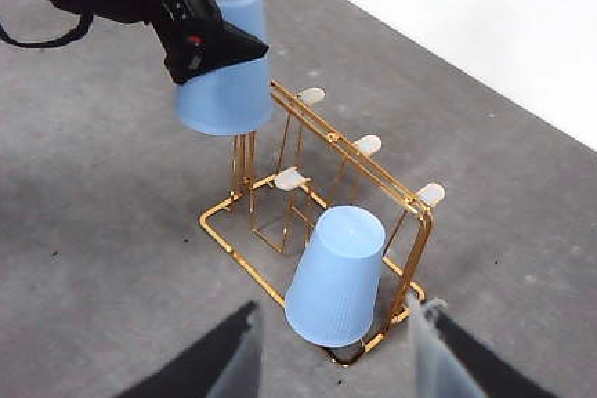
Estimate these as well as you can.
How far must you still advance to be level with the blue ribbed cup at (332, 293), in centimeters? 33.3 cm
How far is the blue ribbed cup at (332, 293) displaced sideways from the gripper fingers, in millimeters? 13 mm to the left
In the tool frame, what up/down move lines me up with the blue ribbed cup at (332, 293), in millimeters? 182 mm down
